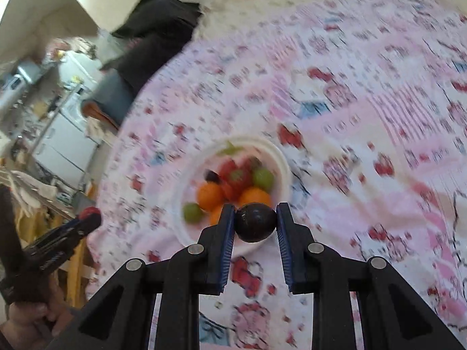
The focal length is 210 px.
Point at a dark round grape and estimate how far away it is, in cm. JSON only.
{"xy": [256, 223], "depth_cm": 11.3}
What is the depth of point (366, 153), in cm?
23.5
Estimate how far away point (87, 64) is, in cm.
204.4
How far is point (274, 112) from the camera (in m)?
0.33
